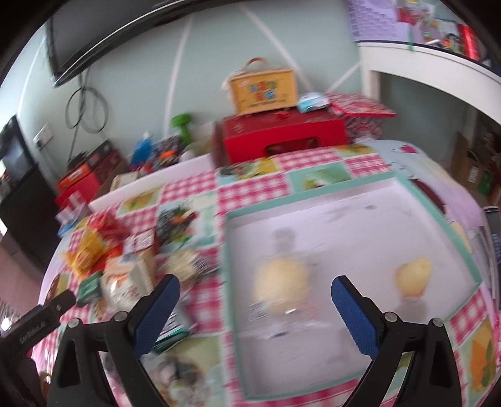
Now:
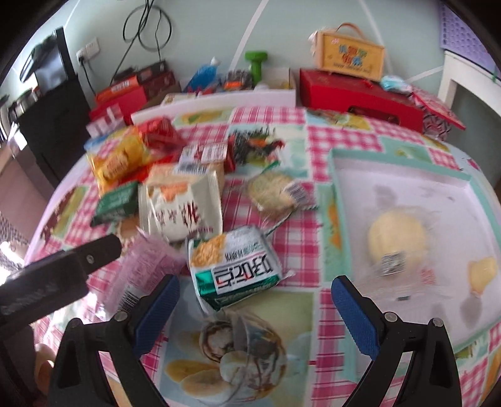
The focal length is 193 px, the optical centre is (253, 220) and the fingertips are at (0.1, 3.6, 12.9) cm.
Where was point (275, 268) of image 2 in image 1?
[181, 323]
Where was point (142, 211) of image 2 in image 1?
[105, 295]
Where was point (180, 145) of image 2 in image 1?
[126, 232]
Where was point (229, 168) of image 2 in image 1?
[157, 250]
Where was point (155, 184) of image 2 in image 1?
[109, 274]
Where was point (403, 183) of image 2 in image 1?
[307, 216]
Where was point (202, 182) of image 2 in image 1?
[135, 269]
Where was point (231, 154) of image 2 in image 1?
[157, 238]
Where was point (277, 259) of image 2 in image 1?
[186, 316]
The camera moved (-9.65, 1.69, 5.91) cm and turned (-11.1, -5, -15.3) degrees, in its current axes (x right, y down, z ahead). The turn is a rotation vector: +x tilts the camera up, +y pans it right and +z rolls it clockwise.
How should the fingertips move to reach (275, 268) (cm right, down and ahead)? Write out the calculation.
Match in image 1: (181, 323)
Lens distortion: too large to triangulate
Depth ≈ 13.4 cm
Right of the camera = (x − centre x) × depth / focal length = (275 − 253) × 13.4 / 193 = 1.5 cm
Down from the camera = (y − centre y) × depth / focal length = (268 − 220) × 13.4 / 193 = 3.3 cm
Offset = (right, down, depth) − fingertips = (1.5, 3.3, 13.4) − (0.1, 3.6, 12.9) = (1.4, -0.3, 0.5) cm
Between the fingers? maybe
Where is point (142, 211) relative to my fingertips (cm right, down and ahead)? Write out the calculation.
Match in image 1: (105, 295)
Lens distortion: too large to triangulate
Depth ≈ 17.5 cm
Right of the camera ≈ -11.5 cm
Down from the camera ≈ -1.0 cm
Offset = (right, down, depth) − fingertips = (-11.5, -1.0, 17.5) − (0.1, 3.6, 12.9) = (-11.6, -4.6, 4.6) cm
Between the fingers? no
